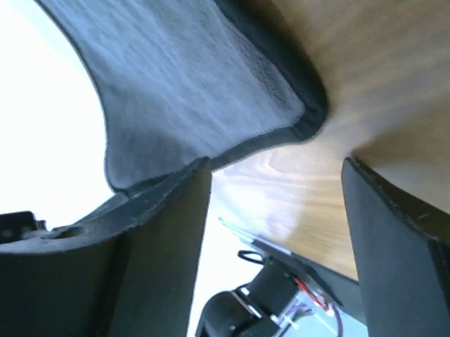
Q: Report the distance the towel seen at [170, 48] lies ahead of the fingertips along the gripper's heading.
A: Around 8.1 cm
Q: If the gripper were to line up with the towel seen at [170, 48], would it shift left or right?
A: Left
